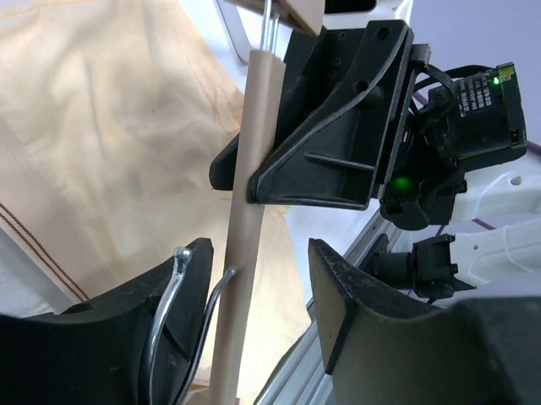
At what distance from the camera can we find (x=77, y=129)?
19.5cm

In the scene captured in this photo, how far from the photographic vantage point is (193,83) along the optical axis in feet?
0.903

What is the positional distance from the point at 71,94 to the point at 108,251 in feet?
0.315

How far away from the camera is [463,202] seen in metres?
0.298

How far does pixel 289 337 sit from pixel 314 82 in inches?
9.98

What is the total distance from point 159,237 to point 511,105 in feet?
0.830

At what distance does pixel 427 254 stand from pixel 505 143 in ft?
1.005

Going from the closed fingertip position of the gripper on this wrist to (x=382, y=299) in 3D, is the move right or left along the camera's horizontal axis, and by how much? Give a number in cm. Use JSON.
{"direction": "right", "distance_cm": 3.5}

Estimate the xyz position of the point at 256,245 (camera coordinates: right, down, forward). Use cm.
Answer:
(-0.8, 1.8, 15.5)

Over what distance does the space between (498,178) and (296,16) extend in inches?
9.49

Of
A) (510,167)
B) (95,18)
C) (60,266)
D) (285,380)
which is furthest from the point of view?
(285,380)

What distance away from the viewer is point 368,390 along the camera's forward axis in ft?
0.248

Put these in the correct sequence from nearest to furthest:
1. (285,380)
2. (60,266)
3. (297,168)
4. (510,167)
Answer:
(297,168), (60,266), (510,167), (285,380)

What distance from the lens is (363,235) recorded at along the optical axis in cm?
56.1

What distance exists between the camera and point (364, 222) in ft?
1.897

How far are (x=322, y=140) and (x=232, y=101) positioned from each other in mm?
169

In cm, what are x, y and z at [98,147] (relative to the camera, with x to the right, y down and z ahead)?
(-10.9, -3.7, 20.4)

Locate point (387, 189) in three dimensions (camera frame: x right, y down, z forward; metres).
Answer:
(0.101, -0.016, 0.291)

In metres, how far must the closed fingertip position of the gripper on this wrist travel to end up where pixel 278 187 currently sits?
0.027

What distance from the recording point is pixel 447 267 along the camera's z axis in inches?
18.48

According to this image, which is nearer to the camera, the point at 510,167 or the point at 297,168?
the point at 297,168

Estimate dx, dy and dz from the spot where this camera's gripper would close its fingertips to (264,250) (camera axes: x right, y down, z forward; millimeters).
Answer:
(-3, 26, 176)

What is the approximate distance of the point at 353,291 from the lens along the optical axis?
93mm

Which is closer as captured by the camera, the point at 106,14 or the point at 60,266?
the point at 60,266

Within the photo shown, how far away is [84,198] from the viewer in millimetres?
195

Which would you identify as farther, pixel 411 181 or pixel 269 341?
pixel 269 341

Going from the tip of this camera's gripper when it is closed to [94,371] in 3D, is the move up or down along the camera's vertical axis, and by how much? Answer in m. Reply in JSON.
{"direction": "down", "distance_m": 0.022}
